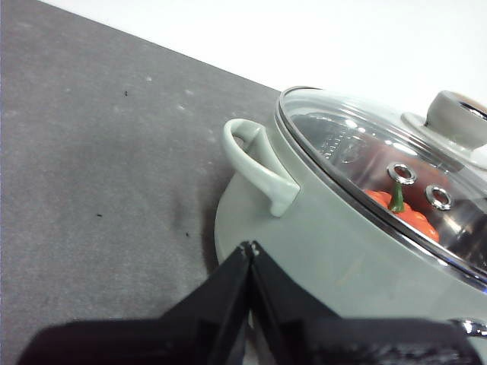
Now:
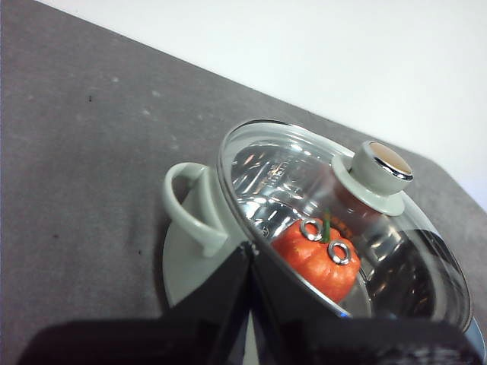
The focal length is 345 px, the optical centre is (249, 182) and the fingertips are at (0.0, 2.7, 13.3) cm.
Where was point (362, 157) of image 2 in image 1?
[443, 103]
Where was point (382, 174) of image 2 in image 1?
[470, 119]
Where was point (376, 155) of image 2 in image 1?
[460, 100]
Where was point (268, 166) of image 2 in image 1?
[320, 143]
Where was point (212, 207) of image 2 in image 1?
[277, 159]
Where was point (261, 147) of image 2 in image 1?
[312, 120]
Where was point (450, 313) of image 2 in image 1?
out of view
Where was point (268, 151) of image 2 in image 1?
[320, 126]
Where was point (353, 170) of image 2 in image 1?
[430, 123]
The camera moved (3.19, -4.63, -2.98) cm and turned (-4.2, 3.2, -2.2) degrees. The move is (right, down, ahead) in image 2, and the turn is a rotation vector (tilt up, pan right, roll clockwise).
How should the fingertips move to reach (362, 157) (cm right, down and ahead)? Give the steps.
Match in image 1: (443, 103)
Lens distortion: small
Corrected for the turn = (443, 103) rotated by (4.2, -3.2, 2.2) degrees = (425, 86)
Disparity in y = 86 - 157 = -71 px
Pixels from centre = 86 - 182 = -96 px
Depth = (focal length * move down - pixels from centre * move ahead) / disparity = (345 * (-4.63) - (-96) * (-2.98)) / (-71) = (-1597.35 - 286.08) / (-71) = -1883.43 / (-71) = 26.5 cm
Right of the camera = (x - centre x) * depth / focal length = (362 - 249) * 26.5 / 345 = 8.7 cm
Down from the camera = (y - centre y) * depth / focal length = (157 - 182) * 26.5 / 345 = -1.9 cm
Offset = (right, down, depth) - fingertips = (8.7, -1.9, 26.5) - (0.0, 2.7, 13.3) = (8.7, -4.6, 13.2) cm
Between the fingers? no
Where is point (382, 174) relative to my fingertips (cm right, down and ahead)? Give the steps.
Match in image 1: (470, 119)
Lens distortion: small
Corrected for the turn = (470, 119) rotated by (4.2, -3.2, 2.2) degrees = (449, 103)
Disparity in y = 103 - 174 = -71 px
Pixels from centre = 103 - 182 = -79 px
Depth = (focal length * move down - pixels from centre * move ahead) / disparity = (345 * (-4.63) - (-79) * (-2.98)) / (-71) = (-1597.35 - 235.42) / (-71) = -1832.77 / (-71) = 25.8 cm
Right of the camera = (x - centre x) * depth / focal length = (382 - 249) * 25.8 / 345 = 9.9 cm
Down from the camera = (y - centre y) * depth / focal length = (174 - 182) * 25.8 / 345 = -0.6 cm
Offset = (right, down, depth) - fingertips = (9.9, -0.6, 25.8) - (0.0, 2.7, 13.3) = (9.9, -3.3, 12.5) cm
Between the fingers? no
